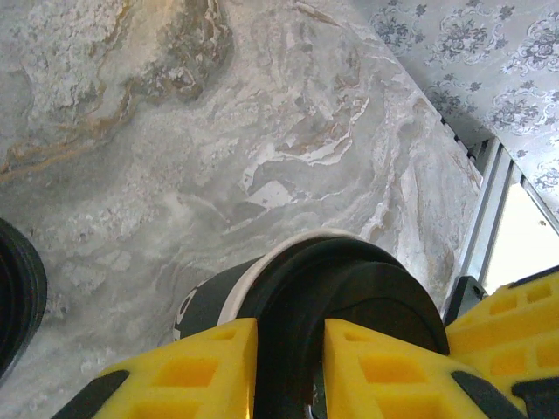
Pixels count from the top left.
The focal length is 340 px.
Query: Which sits closer to the camera, the spot at (x=404, y=313) or the spot at (x=153, y=331), in this frame?
A. the spot at (x=404, y=313) B. the spot at (x=153, y=331)
Result: A
Query: Which sits closer to the camera, the spot at (x=347, y=189) or the spot at (x=100, y=113), in this frame?
A. the spot at (x=100, y=113) B. the spot at (x=347, y=189)
Result: A
Query: Which sits closer to the camera, the spot at (x=129, y=85) or the spot at (x=10, y=179), in this frame?
A. the spot at (x=10, y=179) B. the spot at (x=129, y=85)
Result: A
Query: what depth is the spot at (x=348, y=185) at
A. 293 centimeters B. 136 centimeters C. 29 centimeters D. 63 centimeters
Result: C
Query: What's the as-the-crow-flies distance from the spot at (x=100, y=113) to the spot at (x=347, y=189)?
A. 4 centimeters B. 19 centimeters C. 41 centimeters D. 9 centimeters
Result: B
